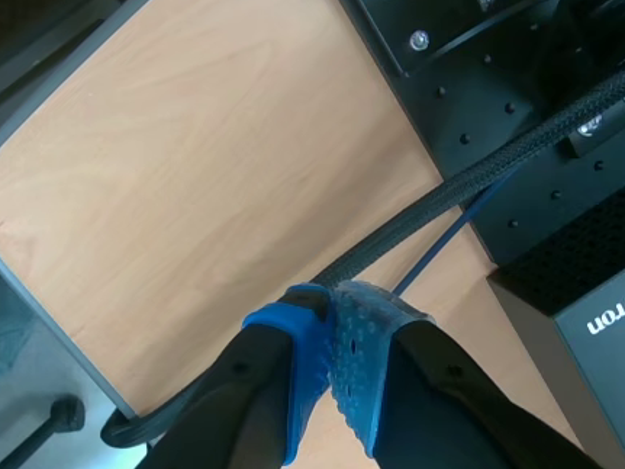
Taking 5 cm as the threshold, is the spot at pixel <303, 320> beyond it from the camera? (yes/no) Yes.
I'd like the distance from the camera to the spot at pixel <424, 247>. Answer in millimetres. 347 mm.
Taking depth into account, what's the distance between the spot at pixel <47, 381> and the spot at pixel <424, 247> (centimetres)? 91.0 cm.
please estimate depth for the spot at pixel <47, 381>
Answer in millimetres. 1013 mm.
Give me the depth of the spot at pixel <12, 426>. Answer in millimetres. 1021 mm.
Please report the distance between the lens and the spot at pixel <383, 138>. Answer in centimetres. 33.4 cm.
